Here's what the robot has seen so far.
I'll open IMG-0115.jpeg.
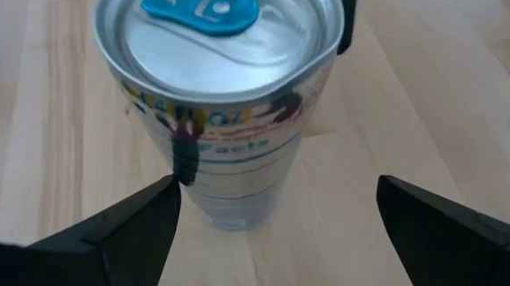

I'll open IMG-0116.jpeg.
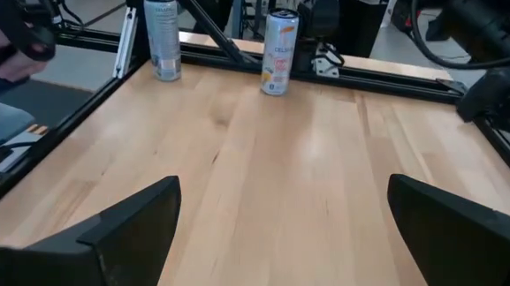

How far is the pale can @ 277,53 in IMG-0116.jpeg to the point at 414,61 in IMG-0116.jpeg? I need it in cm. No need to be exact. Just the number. 300
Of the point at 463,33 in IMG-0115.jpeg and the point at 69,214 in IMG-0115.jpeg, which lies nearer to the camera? point at 69,214 in IMG-0115.jpeg
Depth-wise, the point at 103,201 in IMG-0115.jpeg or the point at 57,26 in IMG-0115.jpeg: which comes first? point at 103,201 in IMG-0115.jpeg
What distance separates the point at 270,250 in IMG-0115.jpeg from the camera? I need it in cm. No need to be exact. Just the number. 17
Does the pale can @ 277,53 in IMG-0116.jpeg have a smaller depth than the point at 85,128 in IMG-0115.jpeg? No.
